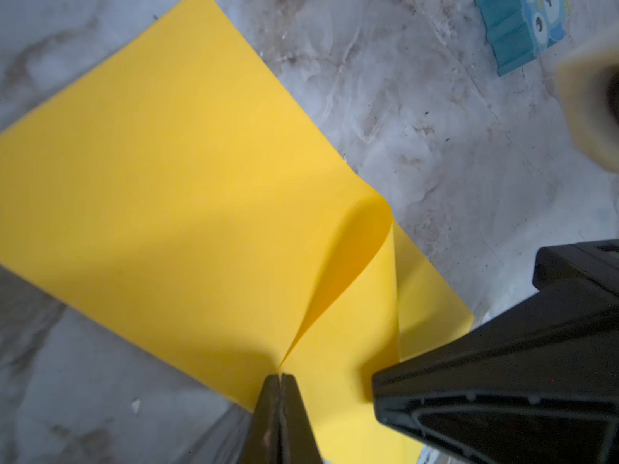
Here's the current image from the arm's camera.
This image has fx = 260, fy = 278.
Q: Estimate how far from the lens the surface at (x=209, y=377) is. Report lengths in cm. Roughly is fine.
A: 8 cm or so.
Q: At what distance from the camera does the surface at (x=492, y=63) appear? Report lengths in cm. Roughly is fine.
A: The depth is 19 cm.
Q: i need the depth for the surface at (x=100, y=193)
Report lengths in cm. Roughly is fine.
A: Roughly 7 cm.
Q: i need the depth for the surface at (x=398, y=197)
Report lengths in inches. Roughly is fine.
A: I'd say 5 in.
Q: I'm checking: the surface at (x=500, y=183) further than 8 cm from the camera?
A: yes
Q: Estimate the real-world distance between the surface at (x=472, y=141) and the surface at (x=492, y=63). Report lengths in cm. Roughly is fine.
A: Around 5 cm, point to point.
